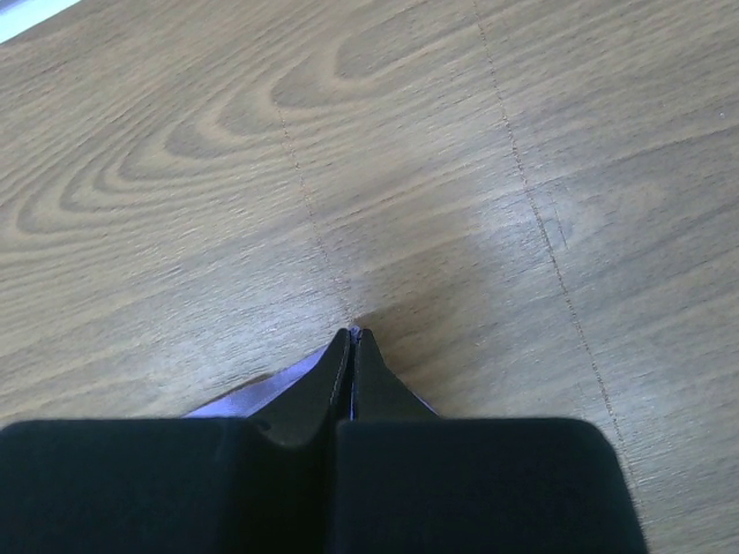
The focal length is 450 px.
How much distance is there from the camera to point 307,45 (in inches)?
5.81

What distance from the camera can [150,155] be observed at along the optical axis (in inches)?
6.22

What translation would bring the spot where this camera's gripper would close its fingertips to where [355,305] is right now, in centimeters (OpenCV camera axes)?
(0.0, -1.1, 0.3)

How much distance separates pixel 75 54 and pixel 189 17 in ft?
0.147

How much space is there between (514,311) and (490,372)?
0.071 feet

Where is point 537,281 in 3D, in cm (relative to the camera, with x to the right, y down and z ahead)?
(5.2, 0.1, 14.4)

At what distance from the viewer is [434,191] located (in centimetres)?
14.6

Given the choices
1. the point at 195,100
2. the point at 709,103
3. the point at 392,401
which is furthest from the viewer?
the point at 195,100

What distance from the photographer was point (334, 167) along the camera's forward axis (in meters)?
0.150

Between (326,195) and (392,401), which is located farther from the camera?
(326,195)

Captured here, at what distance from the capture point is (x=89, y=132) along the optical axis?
6.31 inches

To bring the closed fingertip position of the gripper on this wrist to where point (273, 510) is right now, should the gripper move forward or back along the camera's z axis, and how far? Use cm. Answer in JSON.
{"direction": "back", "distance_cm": 10.1}

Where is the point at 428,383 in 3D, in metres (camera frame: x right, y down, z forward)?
(0.019, 0.035, 0.151)

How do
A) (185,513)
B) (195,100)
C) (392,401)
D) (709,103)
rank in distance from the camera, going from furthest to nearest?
(195,100)
(709,103)
(392,401)
(185,513)

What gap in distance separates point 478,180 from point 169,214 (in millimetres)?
107

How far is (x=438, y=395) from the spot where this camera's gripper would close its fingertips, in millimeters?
34

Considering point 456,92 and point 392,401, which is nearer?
point 392,401

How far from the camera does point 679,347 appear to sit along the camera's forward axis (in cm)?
14.0

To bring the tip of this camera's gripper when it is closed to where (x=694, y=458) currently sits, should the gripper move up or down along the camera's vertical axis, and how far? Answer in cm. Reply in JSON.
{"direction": "down", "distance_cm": 3.7}

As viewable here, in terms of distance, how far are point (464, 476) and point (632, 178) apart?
0.448 feet

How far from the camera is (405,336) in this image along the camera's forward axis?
151 millimetres

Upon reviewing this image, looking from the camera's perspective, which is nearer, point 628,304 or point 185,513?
point 185,513

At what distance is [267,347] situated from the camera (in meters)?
0.158

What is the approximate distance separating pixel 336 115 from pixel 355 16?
3.2 cm

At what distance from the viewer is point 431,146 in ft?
0.475

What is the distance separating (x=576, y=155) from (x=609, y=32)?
0.122ft

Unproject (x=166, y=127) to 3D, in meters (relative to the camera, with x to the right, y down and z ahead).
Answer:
(-0.072, -0.053, 0.156)
